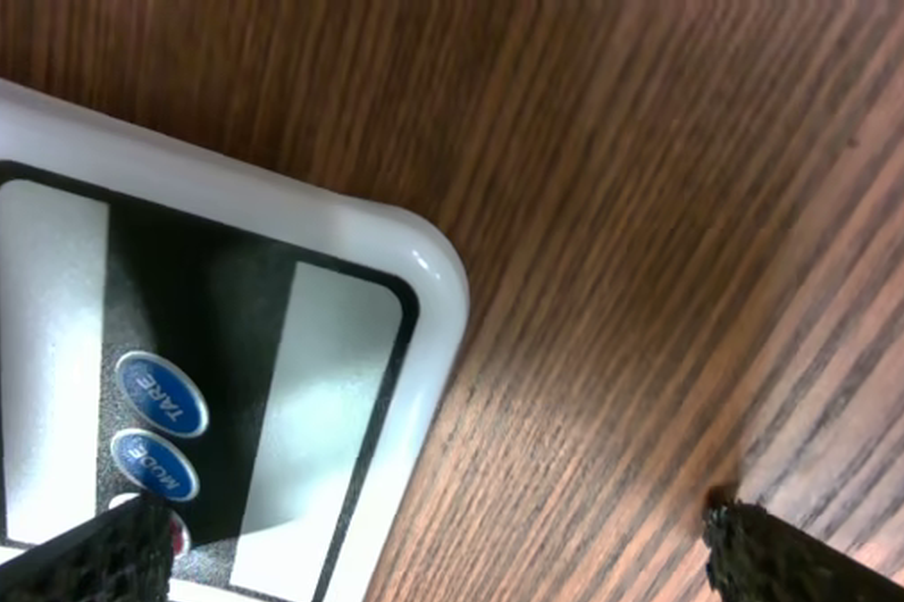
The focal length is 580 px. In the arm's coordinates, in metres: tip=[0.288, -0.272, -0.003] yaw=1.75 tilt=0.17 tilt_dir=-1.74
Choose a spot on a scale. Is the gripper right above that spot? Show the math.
Scale: at (172, 320)
Spot straight below the gripper: (458, 488)
Error right in the image: about -0.036 m
Error up in the image: about 0.038 m
Image right, in the arm's axes = (cos(yaw), sin(yaw)) = (cos(1.75), sin(1.75)) = (-0.178, 0.984)
Image up, in the arm's axes = (-sin(yaw), cos(yaw)) = (-0.984, -0.178)
Move = error right * image right + error up * image up = -0.036 * (-0.178, 0.984) + 0.038 * (-0.984, -0.178) = (-0.031, -0.042) m
Goal = tip + move = (0.288, -0.272) + (-0.031, -0.042) = (0.257, -0.314) m
Length of the move = sqrt((-0.031)^2 + (-0.042)^2) = 0.052 m
Lined up (within 0.02 m)? 0.052 >= 0.02, so no
